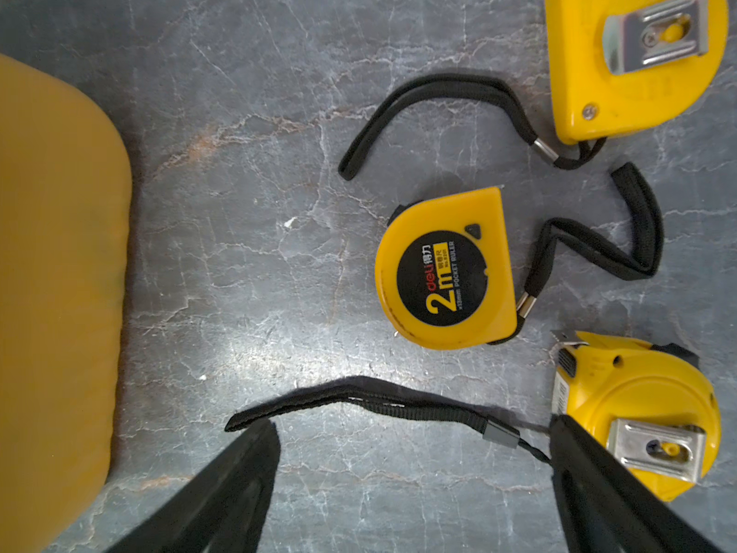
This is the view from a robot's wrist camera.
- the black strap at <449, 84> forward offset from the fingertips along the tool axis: 92 millimetres
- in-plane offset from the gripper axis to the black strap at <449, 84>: 15 millimetres to the right and 94 millimetres up
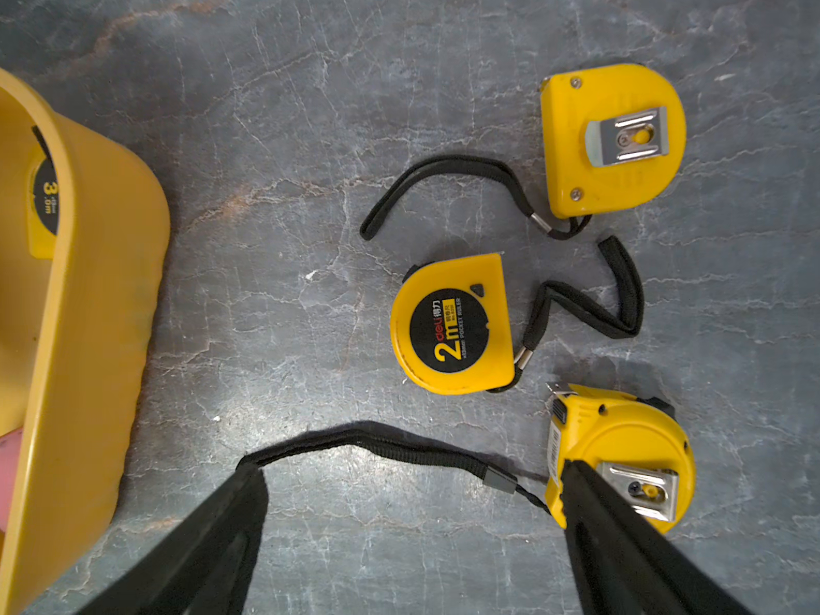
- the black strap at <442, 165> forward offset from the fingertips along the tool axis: 123 millimetres
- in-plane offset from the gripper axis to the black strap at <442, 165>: 15 millimetres to the right and 64 millimetres up
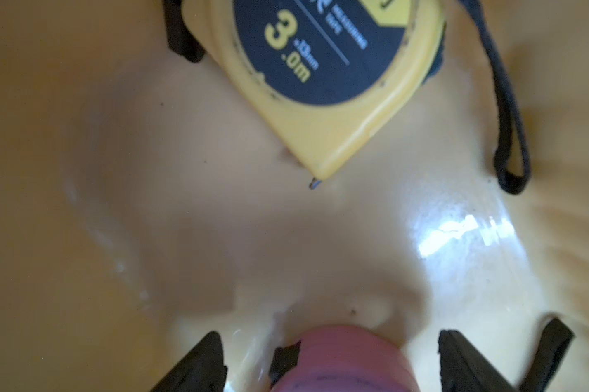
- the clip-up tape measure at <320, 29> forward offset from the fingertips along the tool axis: 6 millimetres
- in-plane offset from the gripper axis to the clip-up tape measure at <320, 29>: 2 millimetres to the left and 91 millimetres up
